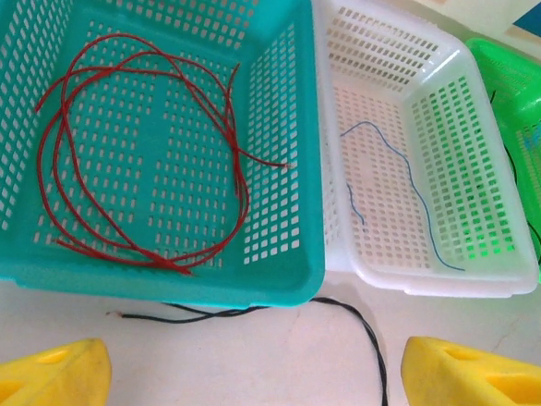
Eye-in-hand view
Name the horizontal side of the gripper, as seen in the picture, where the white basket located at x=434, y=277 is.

Right.

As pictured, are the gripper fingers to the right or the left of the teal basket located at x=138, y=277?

Right.

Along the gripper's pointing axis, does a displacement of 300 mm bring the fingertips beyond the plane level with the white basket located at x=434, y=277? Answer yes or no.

Yes.

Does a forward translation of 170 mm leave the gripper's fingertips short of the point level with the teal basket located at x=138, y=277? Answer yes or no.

No.

